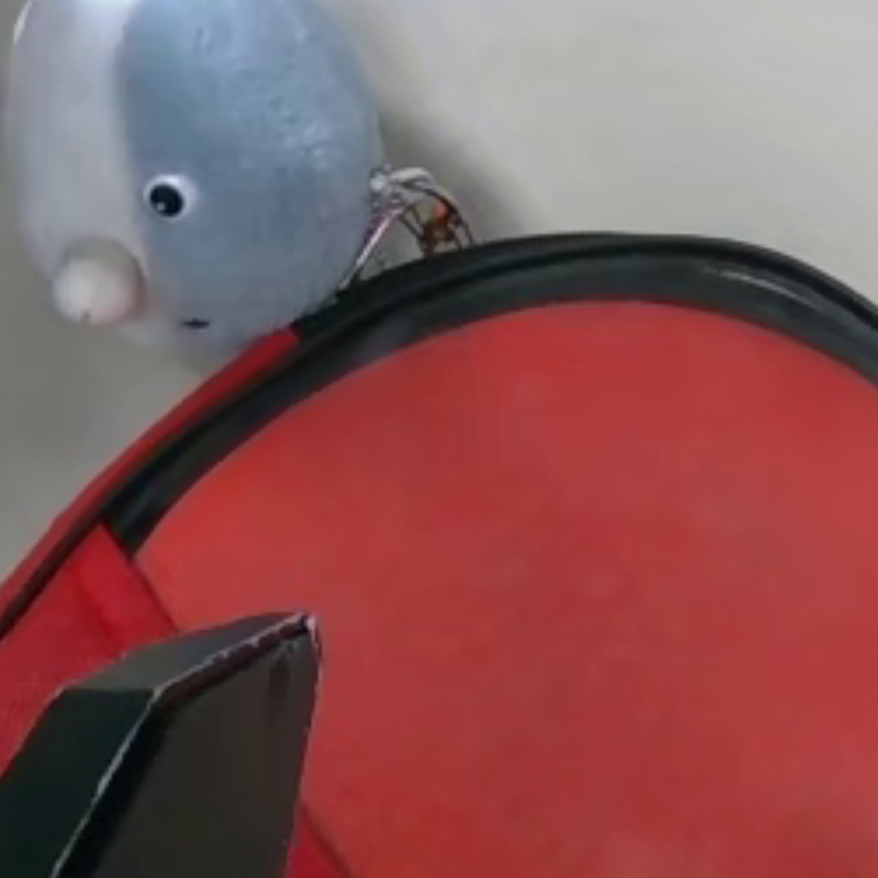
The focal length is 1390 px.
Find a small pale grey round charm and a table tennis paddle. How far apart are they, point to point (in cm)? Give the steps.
Small pale grey round charm: pixel (190, 120), depth: about 23.5 cm
Table tennis paddle: pixel (631, 683), depth: about 23.5 cm
Gap in the image plane: about 12.2 cm
Depth gap = 23.5 - 23.5 = 0.0 cm
Straight-line distance = sqrt(gap in the image plane^2 + depth gap^2) = sqrt(12.2^2 + 0.0^2) = 12.2 cm
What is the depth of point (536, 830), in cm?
21.9
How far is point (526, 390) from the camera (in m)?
0.264
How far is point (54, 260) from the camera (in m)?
0.243
